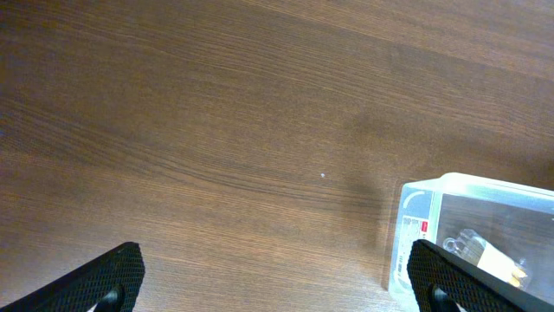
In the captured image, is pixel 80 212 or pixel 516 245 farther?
pixel 516 245

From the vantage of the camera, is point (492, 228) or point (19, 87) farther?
point (492, 228)

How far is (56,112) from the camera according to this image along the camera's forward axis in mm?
375

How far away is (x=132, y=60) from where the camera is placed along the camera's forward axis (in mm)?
393

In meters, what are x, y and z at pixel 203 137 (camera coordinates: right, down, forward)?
(-0.104, -0.027, 0.391)

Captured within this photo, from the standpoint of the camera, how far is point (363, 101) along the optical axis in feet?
1.381

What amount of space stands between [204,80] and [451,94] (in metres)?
0.378

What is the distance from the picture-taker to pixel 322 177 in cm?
40.2

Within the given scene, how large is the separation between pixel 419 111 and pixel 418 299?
39.5cm

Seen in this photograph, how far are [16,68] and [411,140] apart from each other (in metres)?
0.564

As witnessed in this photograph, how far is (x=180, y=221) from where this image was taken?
14.78 inches

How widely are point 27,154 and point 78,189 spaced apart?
0.080 m

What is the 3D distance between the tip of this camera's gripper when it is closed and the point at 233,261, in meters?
0.307

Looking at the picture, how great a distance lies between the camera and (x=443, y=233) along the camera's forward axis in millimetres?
409

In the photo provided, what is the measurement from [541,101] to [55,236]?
744mm

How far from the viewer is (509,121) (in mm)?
442

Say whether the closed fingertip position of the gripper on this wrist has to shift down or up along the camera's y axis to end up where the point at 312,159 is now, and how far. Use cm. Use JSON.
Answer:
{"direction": "up", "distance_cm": 3.0}

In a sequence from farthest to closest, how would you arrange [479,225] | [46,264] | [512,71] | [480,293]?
[512,71] → [479,225] → [46,264] → [480,293]

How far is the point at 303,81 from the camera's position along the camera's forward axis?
415mm

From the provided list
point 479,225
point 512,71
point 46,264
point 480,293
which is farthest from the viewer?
point 512,71

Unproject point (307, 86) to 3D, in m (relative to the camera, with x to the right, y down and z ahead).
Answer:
(0.042, -0.104, 0.415)

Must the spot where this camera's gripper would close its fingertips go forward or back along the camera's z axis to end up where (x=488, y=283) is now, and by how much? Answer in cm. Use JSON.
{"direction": "back", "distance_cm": 3.1}

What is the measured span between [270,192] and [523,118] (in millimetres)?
422

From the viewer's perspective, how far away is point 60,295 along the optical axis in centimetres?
6.1

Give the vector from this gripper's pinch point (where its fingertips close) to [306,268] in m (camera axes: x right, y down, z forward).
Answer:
(0.039, 0.119, 0.290)

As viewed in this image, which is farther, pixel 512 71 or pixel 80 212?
pixel 512 71

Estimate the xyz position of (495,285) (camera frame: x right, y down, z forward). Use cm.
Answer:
(4.9, 2.9, 6.4)
